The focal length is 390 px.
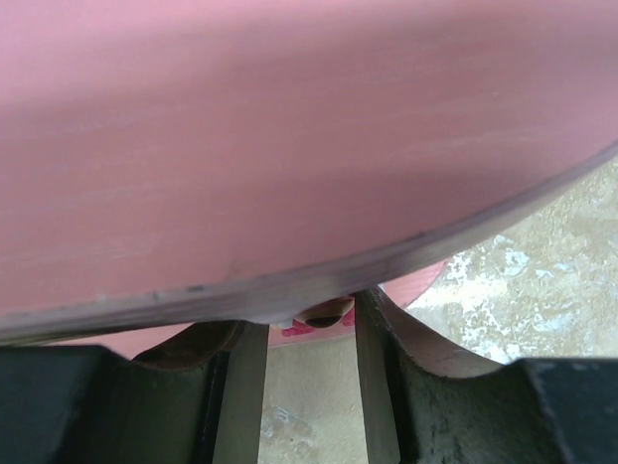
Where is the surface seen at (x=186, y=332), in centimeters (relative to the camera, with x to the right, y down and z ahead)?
(-2.8, 2.3, 9.1)

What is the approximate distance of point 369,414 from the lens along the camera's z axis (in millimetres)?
105

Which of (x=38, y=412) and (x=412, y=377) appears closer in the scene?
(x=38, y=412)

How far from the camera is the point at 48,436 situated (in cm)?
3.1

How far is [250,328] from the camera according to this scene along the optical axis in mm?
98

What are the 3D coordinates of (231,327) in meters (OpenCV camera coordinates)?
(-0.018, 0.023, 0.092)

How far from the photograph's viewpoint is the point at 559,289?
213 mm

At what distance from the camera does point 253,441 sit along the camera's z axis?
0.101 metres

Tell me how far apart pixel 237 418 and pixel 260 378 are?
33mm

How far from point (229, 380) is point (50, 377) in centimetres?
4.3

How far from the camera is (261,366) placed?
11.3 centimetres

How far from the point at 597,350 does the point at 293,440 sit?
0.168 metres

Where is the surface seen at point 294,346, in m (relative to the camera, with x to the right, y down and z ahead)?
(-0.008, 0.063, 0.217)

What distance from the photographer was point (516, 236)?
224 millimetres

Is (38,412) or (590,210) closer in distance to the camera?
(38,412)

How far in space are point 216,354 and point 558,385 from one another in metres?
0.058

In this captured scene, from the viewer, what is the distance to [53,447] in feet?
0.102

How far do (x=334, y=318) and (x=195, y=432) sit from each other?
0.324 ft

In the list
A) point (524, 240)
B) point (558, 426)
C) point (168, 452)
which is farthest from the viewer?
point (524, 240)

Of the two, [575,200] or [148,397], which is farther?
[575,200]

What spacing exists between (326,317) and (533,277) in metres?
0.136

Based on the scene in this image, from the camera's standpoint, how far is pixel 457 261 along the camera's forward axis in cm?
22.2

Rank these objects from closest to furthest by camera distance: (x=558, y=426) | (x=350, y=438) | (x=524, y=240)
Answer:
1. (x=558, y=426)
2. (x=350, y=438)
3. (x=524, y=240)
